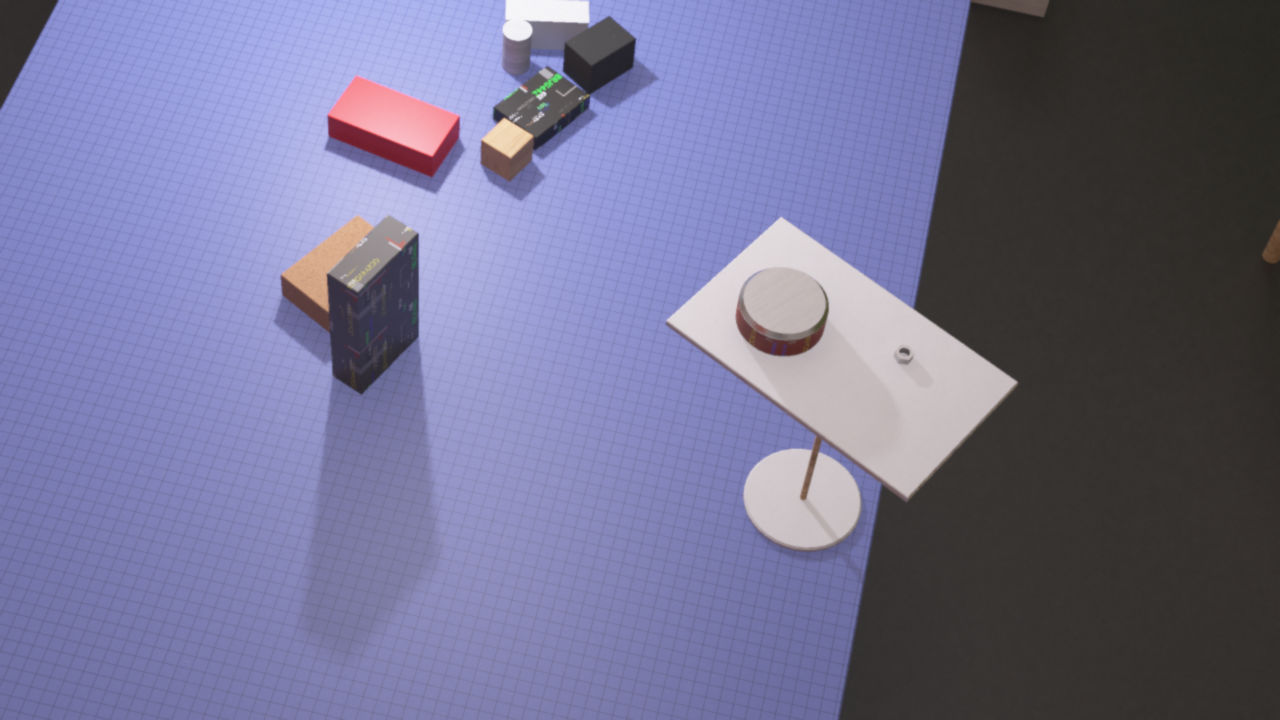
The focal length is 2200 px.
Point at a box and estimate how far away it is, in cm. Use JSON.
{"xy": [543, 105], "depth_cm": 254.1}
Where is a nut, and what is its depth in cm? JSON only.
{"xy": [906, 351], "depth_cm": 206.7}
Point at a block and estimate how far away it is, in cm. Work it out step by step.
Pixel: (506, 149)
Edges: (485, 136), (528, 163)
Apparent span = sqrt((528 - 485)**2 + (163 - 136)**2) = 51 px
Actual span ~ 5.9 cm
Depth = focal length * actual span / apparent span = 2200 * 5.9 / 51 = 254.5 cm
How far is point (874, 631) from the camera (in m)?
3.125
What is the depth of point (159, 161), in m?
2.477
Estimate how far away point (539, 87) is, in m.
2.557
